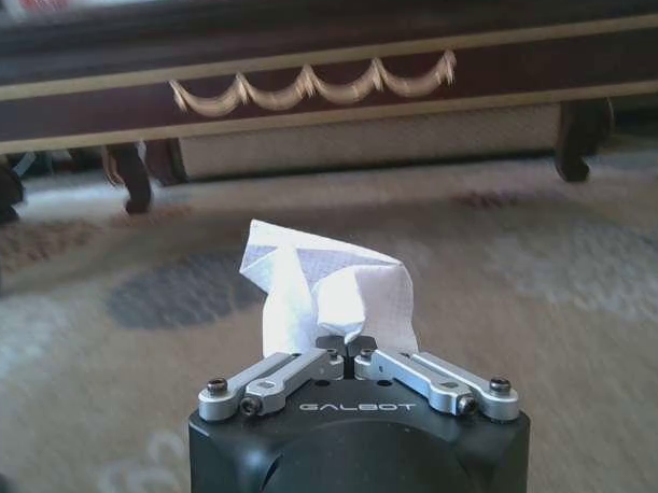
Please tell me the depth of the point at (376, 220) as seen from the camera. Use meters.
It's about 1.184 m away.
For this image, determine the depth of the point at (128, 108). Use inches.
I'd say 27.8 in.
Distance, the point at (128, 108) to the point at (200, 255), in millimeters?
It's about 423 mm.
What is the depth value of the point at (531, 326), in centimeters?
The depth is 61.7 cm.
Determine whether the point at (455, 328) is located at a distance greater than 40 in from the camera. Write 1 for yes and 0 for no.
0
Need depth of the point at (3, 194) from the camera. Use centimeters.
Its depth is about 150.7 cm.
